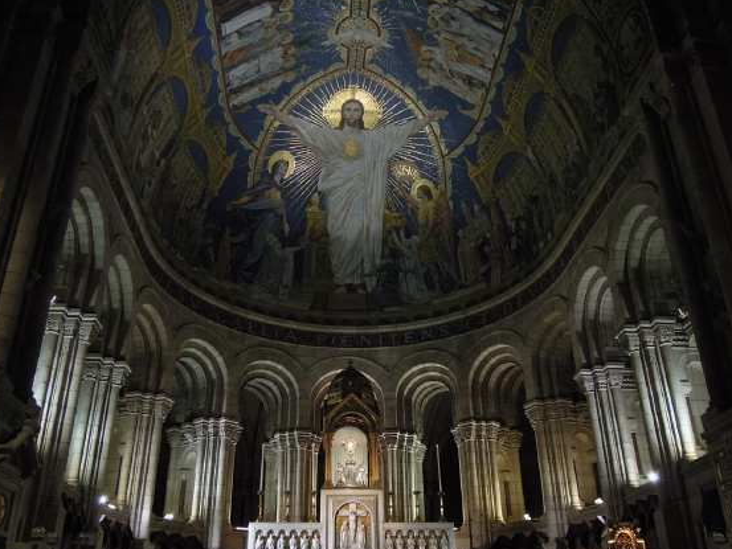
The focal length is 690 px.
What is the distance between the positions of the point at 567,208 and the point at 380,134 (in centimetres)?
731

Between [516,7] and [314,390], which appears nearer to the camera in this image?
[516,7]

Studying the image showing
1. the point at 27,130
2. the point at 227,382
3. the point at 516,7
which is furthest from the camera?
the point at 227,382

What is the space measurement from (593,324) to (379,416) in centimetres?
750

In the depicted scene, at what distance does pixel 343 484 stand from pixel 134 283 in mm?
8527

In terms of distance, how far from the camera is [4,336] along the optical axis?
31.5ft

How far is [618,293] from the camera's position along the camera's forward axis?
57.1 ft

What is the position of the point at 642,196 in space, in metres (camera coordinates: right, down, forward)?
(6.57, -1.85, 16.38)

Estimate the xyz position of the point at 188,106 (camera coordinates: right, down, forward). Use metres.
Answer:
(-5.20, -4.92, 20.19)

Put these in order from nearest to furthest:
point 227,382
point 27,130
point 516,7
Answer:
point 27,130
point 516,7
point 227,382

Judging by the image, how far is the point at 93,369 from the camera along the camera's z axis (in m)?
17.7

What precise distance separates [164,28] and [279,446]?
1348 cm

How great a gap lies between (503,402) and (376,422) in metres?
4.96

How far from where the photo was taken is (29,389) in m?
10.2

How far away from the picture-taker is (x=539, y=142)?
21177 millimetres

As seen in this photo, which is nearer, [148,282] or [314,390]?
[148,282]

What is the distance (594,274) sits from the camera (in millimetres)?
19347

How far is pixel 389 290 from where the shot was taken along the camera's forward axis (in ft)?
84.3

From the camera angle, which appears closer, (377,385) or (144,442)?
(144,442)

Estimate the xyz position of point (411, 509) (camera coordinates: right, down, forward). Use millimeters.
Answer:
(1495, 7826, 22585)

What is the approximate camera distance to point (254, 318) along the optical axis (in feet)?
78.7

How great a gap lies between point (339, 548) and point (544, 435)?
710 centimetres

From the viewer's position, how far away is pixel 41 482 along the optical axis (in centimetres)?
1398
